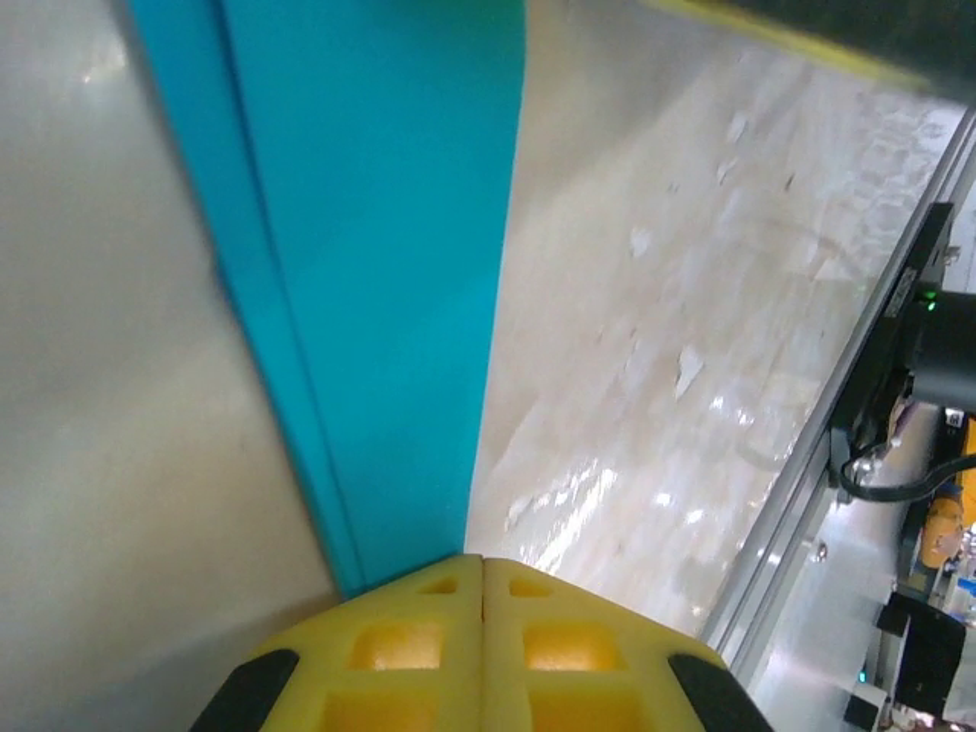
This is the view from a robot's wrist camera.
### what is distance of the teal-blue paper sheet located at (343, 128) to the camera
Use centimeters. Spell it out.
Six centimetres

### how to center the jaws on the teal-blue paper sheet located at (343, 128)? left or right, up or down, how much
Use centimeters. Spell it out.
Left: one centimetre, up: seven centimetres

